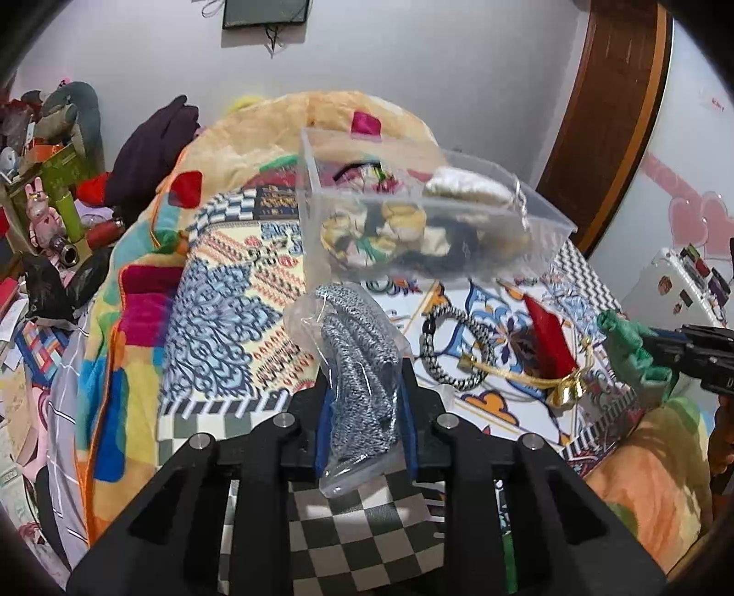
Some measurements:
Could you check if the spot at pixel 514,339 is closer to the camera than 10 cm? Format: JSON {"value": false}
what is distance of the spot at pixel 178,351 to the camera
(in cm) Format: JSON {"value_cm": 14.1}
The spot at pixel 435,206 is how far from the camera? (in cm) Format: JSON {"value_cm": 16.9}
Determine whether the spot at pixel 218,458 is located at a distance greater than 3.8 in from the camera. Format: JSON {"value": false}
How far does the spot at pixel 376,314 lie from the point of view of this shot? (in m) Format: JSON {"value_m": 0.128}
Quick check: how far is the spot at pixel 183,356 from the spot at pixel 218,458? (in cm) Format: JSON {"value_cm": 10.3}
